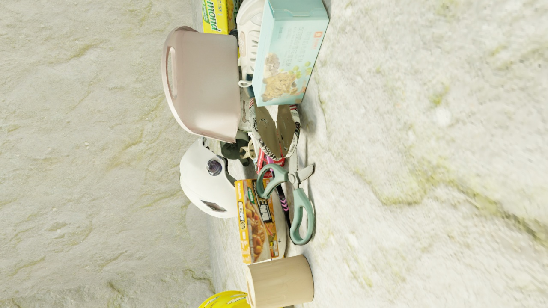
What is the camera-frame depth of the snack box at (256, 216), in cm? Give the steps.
Opposite edges: (251, 179), (261, 261)
Actual span across the line of sight ≈ 15.6 cm
Apparent span = √((261 − 251)² + (261 − 179)²) = 83 px
Focal length ≈ 390 px
Depth = focal length × actual span / apparent span = 390 × 15.6 / 83 = 73.3 cm
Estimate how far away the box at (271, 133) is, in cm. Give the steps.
Opposite edges: (278, 105), (278, 160)
Actual span across the line of sight ≈ 9.0 cm
Apparent span = 160 − 105 = 55 px
Depth = focal length × actual span / apparent span = 390 × 9.0 / 55 = 63.8 cm
